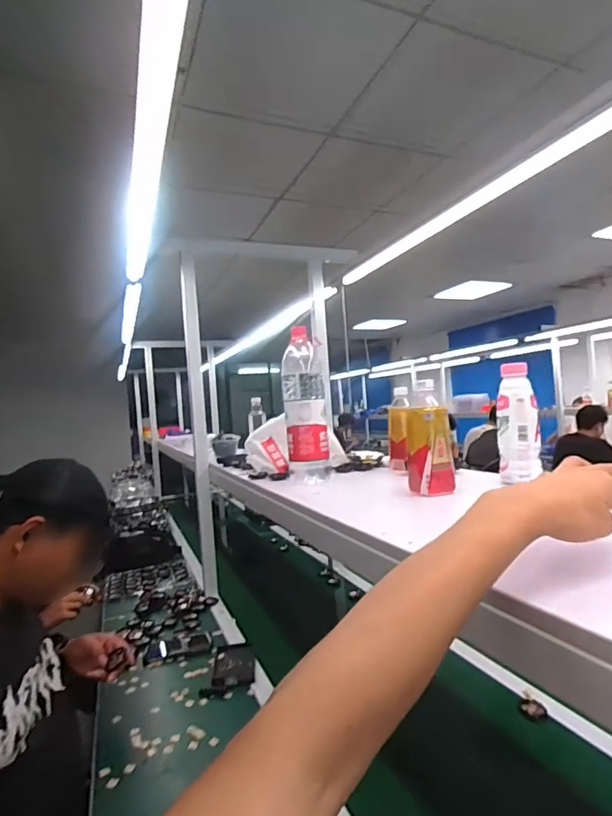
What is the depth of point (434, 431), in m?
0.728
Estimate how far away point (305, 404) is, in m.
0.903
